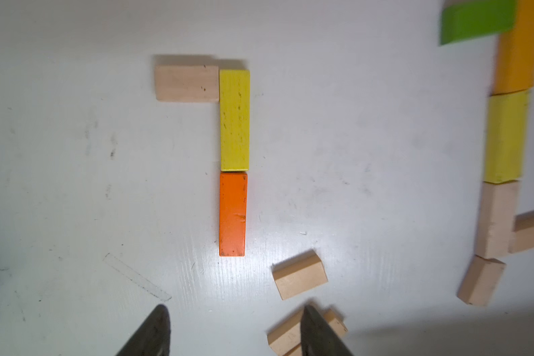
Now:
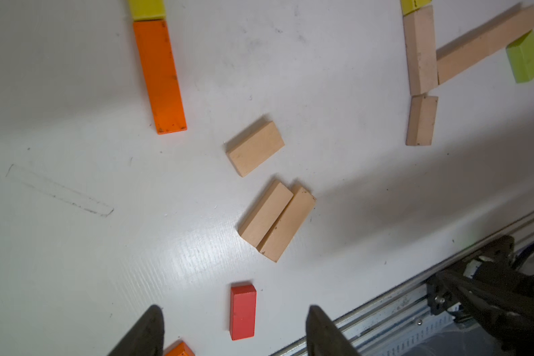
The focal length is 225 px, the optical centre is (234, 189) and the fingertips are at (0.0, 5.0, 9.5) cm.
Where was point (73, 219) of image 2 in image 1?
[140, 298]
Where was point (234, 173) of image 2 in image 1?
[276, 292]
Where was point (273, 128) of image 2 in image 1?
[320, 265]
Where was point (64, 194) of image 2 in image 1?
[138, 280]
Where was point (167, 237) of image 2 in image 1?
[207, 327]
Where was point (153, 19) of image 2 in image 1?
[236, 172]
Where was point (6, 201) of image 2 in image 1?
[98, 276]
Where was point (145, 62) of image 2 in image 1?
[223, 203]
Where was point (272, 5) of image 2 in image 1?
[345, 162]
